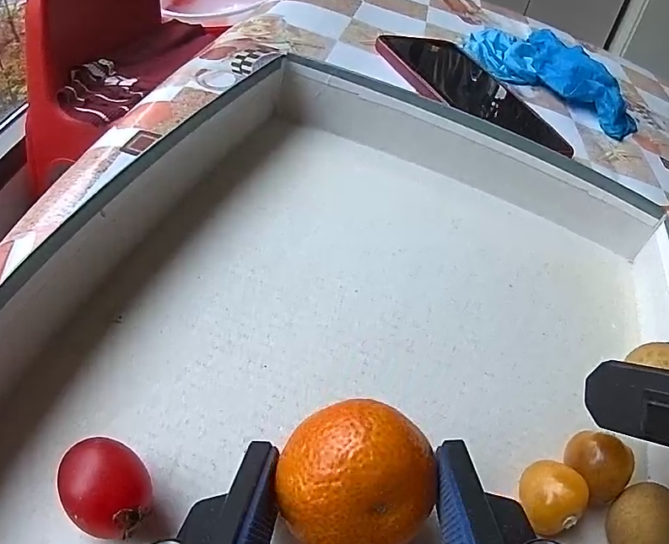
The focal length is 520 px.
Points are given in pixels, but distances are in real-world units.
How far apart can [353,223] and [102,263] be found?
0.101 meters

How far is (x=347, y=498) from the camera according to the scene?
0.094 meters

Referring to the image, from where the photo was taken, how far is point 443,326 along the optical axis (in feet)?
0.594

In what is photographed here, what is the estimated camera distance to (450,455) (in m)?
0.106

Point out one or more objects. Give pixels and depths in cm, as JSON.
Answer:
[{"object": "orange mandarin", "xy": [353, 478], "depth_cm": 9.4}, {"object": "red chair", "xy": [93, 24], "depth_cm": 74.6}, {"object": "tan longan", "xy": [645, 524], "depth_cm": 11.7}, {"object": "red cherry tomato", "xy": [102, 487], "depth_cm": 9.8}, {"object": "white tray", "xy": [353, 268], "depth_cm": 19.3}]

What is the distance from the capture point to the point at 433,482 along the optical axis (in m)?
0.104

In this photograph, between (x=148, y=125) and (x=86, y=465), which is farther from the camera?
(x=148, y=125)

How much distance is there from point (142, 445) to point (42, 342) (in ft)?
0.146

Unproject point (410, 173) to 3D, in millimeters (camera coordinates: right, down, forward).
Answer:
(37, -49, 250)

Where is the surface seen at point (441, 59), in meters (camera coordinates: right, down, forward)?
(0.078, -0.161, 0.362)

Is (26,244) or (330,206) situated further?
(330,206)

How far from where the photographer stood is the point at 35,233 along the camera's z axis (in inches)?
6.92

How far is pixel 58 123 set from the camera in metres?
0.719

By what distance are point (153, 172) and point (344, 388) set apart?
99mm

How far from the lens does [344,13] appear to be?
0.415m

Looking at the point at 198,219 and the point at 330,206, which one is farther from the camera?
the point at 330,206

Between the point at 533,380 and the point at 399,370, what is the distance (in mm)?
51

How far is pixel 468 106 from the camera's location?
0.309 metres
